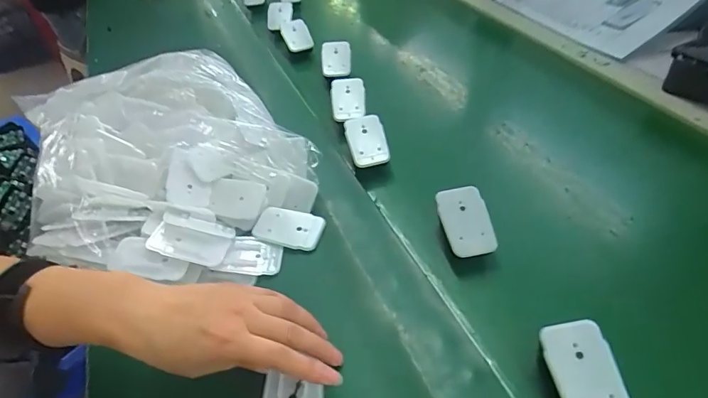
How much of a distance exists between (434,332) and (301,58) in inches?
20.34

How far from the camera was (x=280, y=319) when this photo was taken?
1.074 feet

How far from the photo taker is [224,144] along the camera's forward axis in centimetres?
46.0

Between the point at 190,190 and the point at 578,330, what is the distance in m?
0.376

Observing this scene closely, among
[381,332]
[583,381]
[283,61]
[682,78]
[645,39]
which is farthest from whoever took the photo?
[283,61]

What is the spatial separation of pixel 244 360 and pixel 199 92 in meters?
0.334

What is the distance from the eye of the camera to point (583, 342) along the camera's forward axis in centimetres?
30.6

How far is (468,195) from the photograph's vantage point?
1.363 ft

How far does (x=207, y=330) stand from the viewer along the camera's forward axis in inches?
11.70

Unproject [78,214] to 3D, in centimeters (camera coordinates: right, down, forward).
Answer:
(-26.7, 1.5, 42.2)

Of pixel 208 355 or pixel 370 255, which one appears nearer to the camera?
pixel 208 355

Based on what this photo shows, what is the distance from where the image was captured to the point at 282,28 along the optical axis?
2.435ft

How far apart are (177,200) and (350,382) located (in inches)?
9.94

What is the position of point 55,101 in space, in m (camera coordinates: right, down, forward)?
(-0.368, -0.120, 0.535)

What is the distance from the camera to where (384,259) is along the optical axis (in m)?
0.423

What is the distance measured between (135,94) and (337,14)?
0.426m

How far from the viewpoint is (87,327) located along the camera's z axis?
29.4 cm

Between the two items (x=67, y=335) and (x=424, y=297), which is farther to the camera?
(x=424, y=297)

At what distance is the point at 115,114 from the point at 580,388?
20.98 inches

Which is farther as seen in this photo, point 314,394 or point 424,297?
point 424,297

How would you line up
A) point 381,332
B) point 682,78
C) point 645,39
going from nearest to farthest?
point 381,332
point 682,78
point 645,39

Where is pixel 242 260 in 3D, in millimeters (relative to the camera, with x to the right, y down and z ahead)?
(-108, 60, 421)

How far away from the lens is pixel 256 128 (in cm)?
47.7
